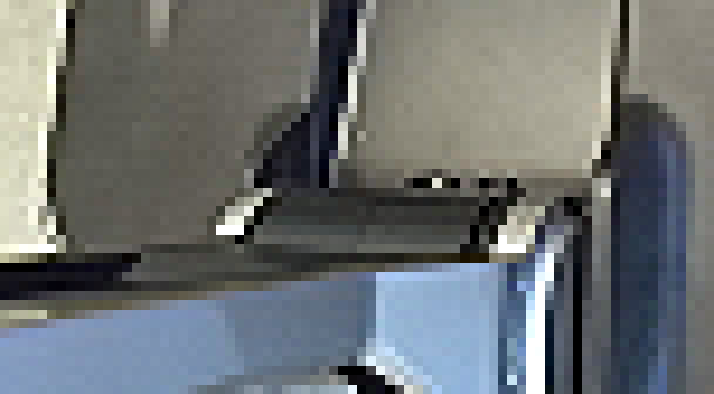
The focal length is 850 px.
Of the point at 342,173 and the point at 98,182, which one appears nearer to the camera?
the point at 342,173

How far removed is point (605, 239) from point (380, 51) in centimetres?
23.5

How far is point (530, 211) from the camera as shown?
1.165 feet

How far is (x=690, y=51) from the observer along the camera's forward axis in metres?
0.40

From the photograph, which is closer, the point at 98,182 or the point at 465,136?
the point at 465,136

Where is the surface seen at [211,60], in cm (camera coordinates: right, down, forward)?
(-9.2, -8.9, 58.0)

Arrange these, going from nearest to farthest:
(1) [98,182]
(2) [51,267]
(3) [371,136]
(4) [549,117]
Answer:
(2) [51,267]
(4) [549,117]
(3) [371,136]
(1) [98,182]

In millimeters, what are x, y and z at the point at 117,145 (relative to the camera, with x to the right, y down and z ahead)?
(-159, -35, 618)

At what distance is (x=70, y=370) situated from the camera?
0.18m

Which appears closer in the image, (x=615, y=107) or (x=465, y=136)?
(x=615, y=107)

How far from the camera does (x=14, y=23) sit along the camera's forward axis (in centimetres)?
110.1

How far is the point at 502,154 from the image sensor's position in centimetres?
48.9

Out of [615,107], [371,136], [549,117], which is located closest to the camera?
[615,107]

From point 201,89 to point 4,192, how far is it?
621 mm

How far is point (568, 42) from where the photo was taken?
0.48 meters

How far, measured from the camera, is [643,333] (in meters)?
0.37

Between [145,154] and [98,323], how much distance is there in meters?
0.42

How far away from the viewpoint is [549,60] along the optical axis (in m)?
0.48

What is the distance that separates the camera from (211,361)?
21.3cm

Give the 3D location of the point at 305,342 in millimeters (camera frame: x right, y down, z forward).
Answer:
(-14, 41, 242)

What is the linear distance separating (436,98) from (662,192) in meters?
0.18

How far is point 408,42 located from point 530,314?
253 mm

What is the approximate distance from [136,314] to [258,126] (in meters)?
0.36
